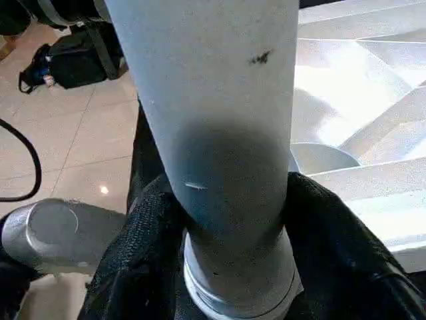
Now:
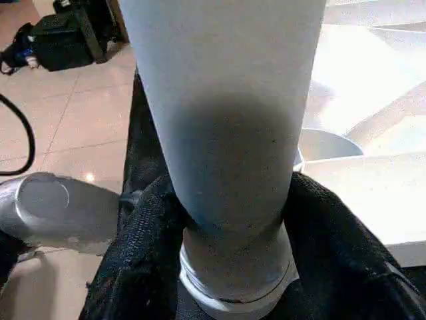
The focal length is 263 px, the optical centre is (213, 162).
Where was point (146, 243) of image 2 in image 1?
on the gripper
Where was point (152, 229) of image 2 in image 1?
on the gripper
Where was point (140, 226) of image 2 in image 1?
on the gripper
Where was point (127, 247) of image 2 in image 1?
on the gripper
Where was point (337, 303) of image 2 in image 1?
on the gripper
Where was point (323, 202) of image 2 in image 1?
on the gripper
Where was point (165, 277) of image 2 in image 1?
on the gripper
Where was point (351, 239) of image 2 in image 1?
on the gripper
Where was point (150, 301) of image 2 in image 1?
on the gripper
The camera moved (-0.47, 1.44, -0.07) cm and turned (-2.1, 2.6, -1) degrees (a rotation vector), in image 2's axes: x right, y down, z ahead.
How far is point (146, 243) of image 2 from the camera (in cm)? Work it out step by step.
Same point in image 1: it moves with the camera, so can't triangulate
Depth: about 7.2 cm
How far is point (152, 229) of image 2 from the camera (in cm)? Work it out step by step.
Same point in image 1: it moves with the camera, so can't triangulate
Depth: about 7.7 cm
